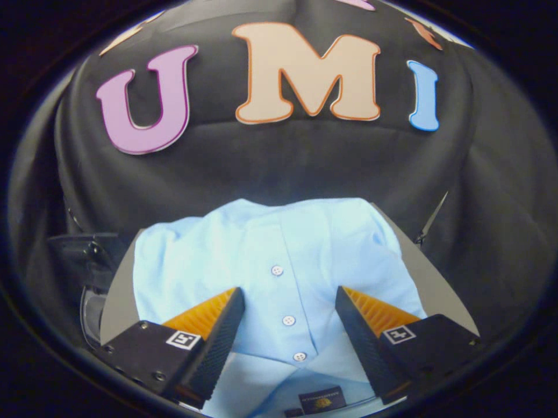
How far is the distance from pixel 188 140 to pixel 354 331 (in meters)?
0.46

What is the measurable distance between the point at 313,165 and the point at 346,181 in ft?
0.35

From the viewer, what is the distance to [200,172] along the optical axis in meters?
0.43

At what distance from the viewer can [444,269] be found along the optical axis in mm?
690

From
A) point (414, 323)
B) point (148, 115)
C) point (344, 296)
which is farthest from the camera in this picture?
point (148, 115)

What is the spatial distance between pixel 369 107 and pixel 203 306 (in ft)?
1.66

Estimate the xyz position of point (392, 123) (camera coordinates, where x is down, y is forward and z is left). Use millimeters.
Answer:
(-263, 386, -289)

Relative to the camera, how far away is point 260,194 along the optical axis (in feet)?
1.58

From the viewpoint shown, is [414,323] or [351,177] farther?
[351,177]

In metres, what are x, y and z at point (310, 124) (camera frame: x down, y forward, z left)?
(-0.216, 0.380, -0.066)

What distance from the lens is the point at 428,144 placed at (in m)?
0.43

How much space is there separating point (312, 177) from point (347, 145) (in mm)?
128

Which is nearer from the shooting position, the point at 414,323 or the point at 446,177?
the point at 414,323

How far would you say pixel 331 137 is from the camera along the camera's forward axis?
404 mm

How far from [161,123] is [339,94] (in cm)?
40.2

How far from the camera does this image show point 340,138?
40.7cm

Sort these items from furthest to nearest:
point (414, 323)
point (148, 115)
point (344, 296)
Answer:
point (148, 115) → point (344, 296) → point (414, 323)

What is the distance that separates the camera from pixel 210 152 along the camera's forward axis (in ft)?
1.31

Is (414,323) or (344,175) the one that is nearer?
(414,323)

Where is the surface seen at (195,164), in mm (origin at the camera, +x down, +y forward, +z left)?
(-124, 413, 199)

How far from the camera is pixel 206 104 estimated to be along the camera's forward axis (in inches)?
12.71

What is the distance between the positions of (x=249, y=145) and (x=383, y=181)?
0.39m

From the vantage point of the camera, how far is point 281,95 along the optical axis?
326 mm
